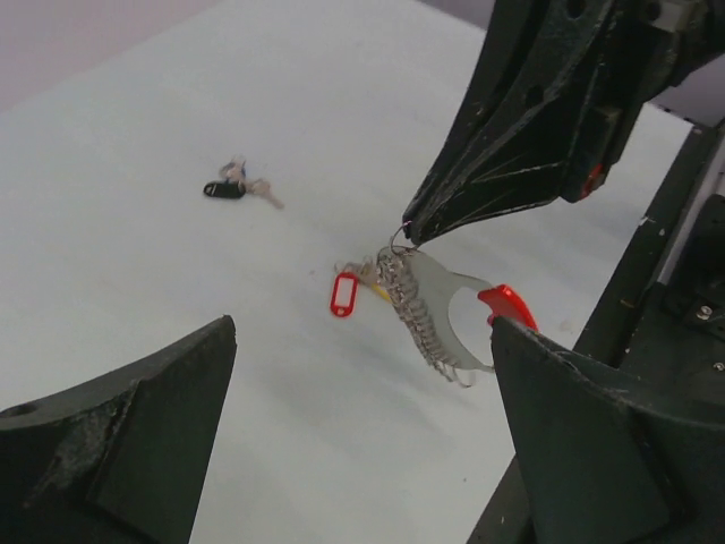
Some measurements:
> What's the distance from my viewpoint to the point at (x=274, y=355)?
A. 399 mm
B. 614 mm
A
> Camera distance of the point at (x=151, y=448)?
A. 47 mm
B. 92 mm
B
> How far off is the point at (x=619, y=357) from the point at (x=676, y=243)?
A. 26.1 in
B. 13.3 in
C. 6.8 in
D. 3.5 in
C
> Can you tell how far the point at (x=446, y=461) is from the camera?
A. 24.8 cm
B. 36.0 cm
B
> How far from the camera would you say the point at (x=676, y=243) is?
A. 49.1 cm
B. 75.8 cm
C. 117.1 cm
A
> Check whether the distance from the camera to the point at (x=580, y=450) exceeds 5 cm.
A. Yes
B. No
A
